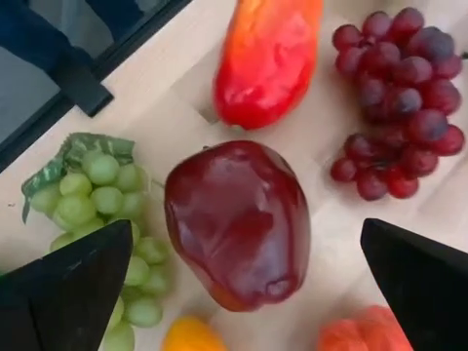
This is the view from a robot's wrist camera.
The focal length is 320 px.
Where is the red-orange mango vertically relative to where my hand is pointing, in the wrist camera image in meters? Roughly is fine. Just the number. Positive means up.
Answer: 0.06
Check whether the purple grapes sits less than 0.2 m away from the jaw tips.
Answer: Yes
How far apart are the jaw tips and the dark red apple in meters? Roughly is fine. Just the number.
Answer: 0.04
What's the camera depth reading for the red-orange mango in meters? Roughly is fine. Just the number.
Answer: 0.18
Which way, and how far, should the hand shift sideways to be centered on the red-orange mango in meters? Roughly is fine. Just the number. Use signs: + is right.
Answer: 0.02
